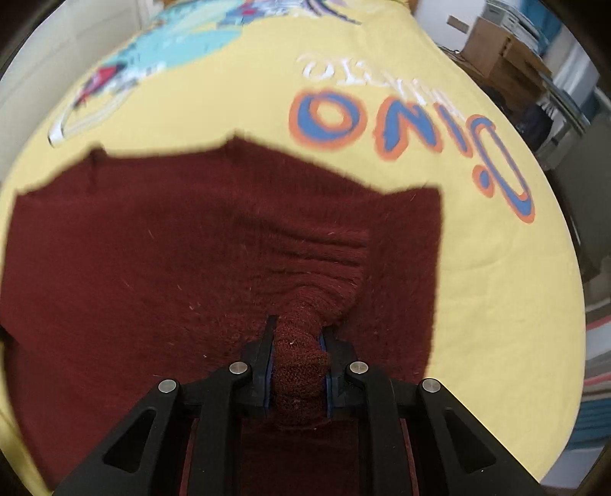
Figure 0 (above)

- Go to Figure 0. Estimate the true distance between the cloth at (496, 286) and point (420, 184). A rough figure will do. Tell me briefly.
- Roughly 12 cm in a straight line.
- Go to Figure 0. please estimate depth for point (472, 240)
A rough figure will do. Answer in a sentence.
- Point (472, 240) sits about 17 cm away.
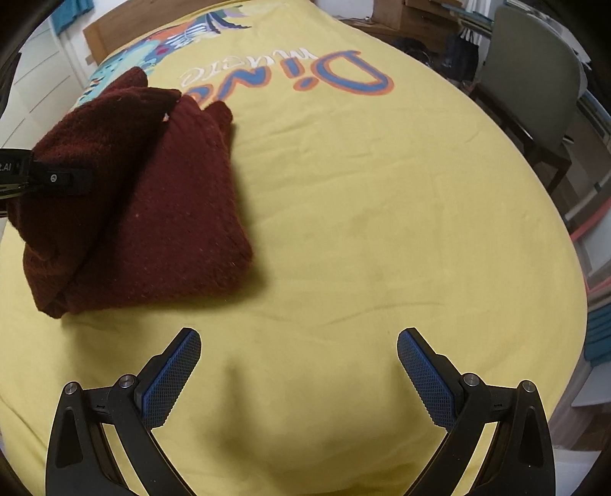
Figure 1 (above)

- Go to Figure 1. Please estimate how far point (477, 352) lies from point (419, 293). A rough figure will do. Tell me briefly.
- ~7 cm
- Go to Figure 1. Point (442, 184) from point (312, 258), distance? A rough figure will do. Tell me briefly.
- 15 cm
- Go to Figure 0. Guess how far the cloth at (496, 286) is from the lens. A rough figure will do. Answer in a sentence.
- It's roughly 16 cm from the lens.
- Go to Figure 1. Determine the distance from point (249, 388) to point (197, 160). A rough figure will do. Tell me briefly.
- 17 cm
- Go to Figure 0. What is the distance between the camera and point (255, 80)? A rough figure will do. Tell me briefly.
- Depth: 23 cm.
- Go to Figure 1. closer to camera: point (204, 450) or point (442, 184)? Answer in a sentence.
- It's point (204, 450).
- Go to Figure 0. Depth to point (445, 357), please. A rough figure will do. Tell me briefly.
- Around 14 cm.
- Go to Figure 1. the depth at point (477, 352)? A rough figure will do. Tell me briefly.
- 13 cm or so.
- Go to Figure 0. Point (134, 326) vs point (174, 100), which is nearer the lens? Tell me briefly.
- point (134, 326)
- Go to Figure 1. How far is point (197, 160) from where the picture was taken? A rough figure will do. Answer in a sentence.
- It's roughly 16 cm from the lens.
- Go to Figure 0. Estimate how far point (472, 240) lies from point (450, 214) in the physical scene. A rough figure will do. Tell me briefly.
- 3 cm or so.
